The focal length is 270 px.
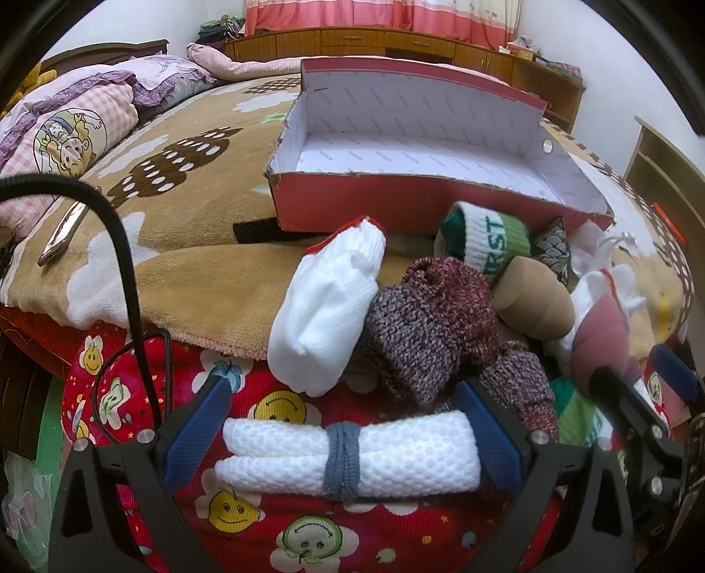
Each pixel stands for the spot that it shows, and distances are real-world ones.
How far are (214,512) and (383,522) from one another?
3.01 inches

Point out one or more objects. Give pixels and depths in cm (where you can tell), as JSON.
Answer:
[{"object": "red cartoon-print sheet", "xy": [309, 529], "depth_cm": 8.5}, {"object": "grey band", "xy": [348, 459]}]

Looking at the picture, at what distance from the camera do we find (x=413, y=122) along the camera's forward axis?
0.787ft

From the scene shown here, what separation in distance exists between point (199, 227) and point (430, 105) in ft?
0.843

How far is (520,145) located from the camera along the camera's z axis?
23.6 centimetres

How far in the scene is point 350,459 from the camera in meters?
0.082

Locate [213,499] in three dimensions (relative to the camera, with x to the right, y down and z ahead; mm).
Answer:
(-60, 92, 90)

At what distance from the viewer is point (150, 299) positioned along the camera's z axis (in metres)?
0.149

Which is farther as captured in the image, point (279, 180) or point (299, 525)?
point (279, 180)

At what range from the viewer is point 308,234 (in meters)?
0.182

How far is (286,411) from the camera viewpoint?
0.121m

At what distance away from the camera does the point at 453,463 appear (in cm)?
7.7

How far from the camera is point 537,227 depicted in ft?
0.488

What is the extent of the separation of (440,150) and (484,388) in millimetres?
247

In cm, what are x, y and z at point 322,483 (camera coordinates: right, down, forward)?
(-0.7, 6.4, 8.0)

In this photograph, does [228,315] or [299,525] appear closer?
[299,525]

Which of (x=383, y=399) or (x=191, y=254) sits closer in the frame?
(x=383, y=399)

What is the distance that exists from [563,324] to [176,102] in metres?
1.207
